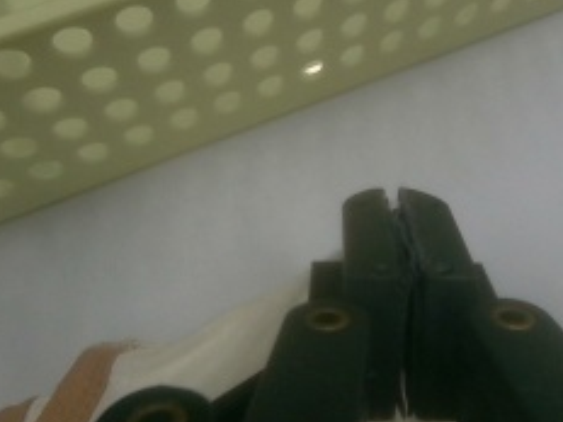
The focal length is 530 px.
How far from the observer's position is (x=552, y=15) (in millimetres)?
203

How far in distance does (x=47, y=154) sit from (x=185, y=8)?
65 millimetres

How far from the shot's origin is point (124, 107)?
15.9 cm

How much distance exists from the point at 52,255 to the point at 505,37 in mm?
187

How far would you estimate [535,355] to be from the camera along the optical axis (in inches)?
2.38

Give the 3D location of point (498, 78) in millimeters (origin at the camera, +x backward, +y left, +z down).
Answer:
(-194, -84, -51)

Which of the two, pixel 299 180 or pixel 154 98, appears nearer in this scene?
pixel 154 98

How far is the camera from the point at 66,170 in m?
0.18

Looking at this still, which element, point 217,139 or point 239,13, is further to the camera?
point 217,139

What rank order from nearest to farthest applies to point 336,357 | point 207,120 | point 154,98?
point 336,357 < point 154,98 < point 207,120

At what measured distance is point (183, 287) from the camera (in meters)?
0.18

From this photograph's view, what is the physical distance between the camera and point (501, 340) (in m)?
0.06

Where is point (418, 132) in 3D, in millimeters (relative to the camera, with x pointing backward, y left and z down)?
(-189, -51, -29)

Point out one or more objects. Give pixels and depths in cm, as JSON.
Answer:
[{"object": "perforated yellow basket", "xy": [197, 42], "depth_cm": 14.5}]

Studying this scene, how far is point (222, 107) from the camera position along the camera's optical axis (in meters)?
0.18

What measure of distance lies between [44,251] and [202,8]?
0.335 feet

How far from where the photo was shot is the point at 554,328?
0.214 feet

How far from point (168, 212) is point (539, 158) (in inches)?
5.23
